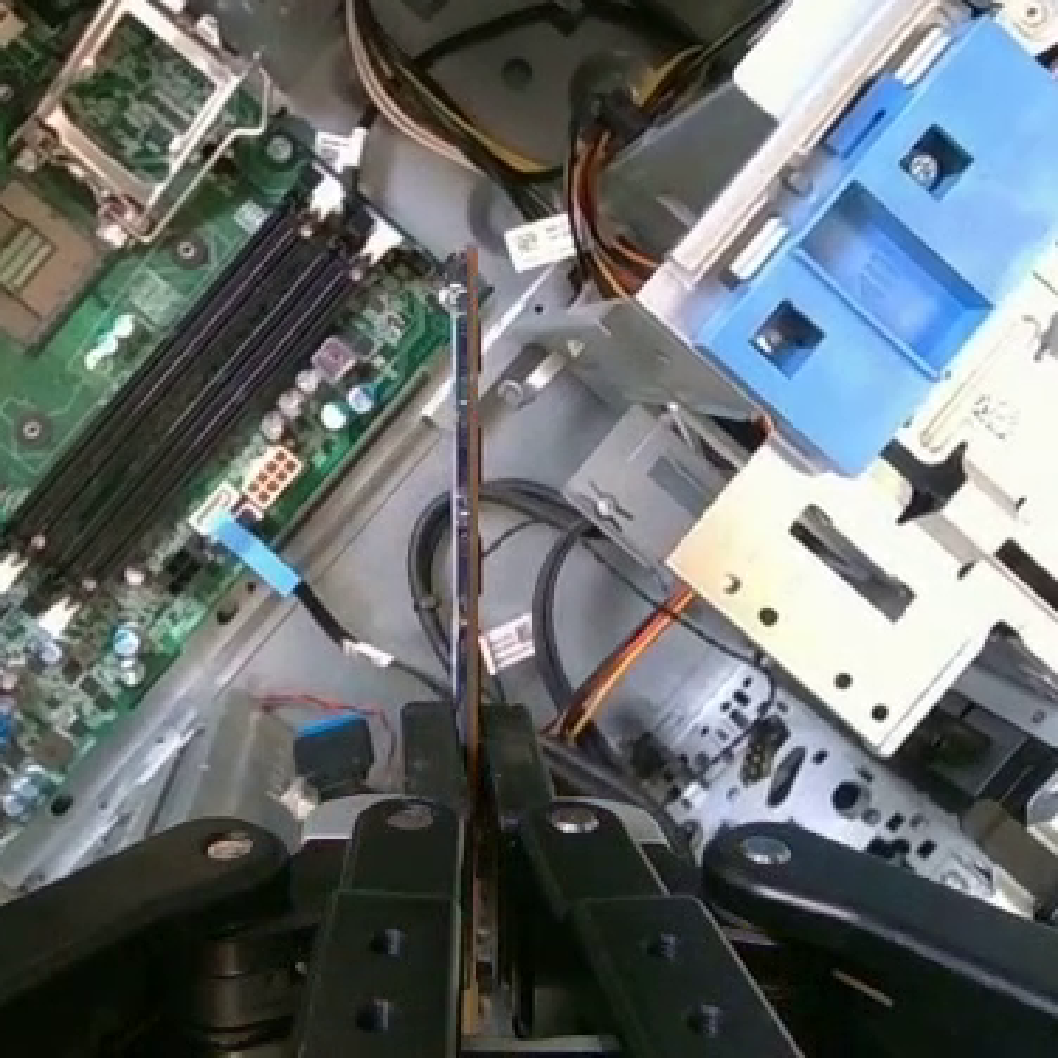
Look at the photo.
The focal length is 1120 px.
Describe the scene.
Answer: A black gripper holds a thin board edge-on above the inside of an open desktop computer. A green motherboard with black memory slots is on the left, and a metal drive cage with a blue plastic piece is on the right. Black, orange and yellow cables run across the grey metal case between them.
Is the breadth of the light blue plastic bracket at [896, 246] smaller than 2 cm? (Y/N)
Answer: N
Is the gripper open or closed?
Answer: The gripper is closed on a thin circuit board held edge-on.
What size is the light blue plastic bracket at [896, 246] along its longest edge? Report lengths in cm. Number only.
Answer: 8.3
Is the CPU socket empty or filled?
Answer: It looks empty.
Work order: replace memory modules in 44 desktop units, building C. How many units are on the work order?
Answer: 44 desktop units
